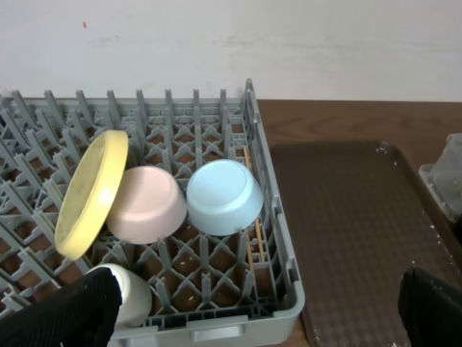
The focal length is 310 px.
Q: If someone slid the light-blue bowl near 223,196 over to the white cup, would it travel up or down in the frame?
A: Down
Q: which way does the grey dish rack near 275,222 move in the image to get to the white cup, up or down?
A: Down
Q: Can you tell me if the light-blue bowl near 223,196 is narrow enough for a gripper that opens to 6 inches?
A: Yes
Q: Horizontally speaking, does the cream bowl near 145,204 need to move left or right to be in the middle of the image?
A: Right
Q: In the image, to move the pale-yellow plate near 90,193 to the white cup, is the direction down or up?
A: Down
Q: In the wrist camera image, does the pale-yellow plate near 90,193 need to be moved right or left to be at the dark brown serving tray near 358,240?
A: Right
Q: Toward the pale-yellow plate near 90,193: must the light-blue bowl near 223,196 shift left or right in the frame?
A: Left
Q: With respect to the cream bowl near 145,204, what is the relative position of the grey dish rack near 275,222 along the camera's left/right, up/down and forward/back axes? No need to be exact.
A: Right by 7 inches, down by 1 inch and forward by 1 inch
